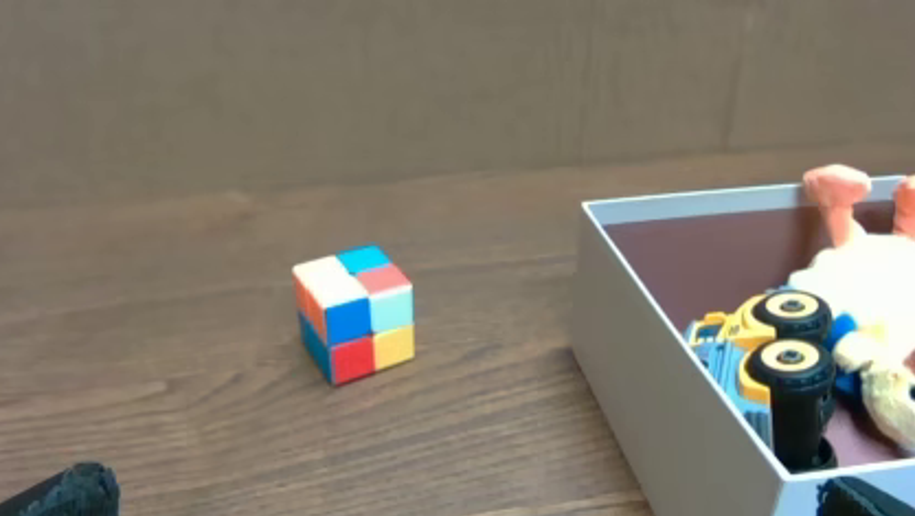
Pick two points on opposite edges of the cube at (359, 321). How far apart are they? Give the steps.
True size ≈ 6.8 cm
Endpoints: (340, 252), (374, 372)
Size in the image = √((374 - 340)² + (372 - 252)²) = 125 px
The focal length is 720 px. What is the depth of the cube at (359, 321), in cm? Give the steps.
Distance = focal length × true size / size in the image = 720 × 6.8 / 125 = 39.2 cm
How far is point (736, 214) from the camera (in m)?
0.384
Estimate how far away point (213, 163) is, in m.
0.583
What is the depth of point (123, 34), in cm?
52.3
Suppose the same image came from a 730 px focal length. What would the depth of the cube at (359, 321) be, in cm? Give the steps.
Distance = focal length × true size / size in the image = 730 × 6.8 / 125 = 39.7 cm
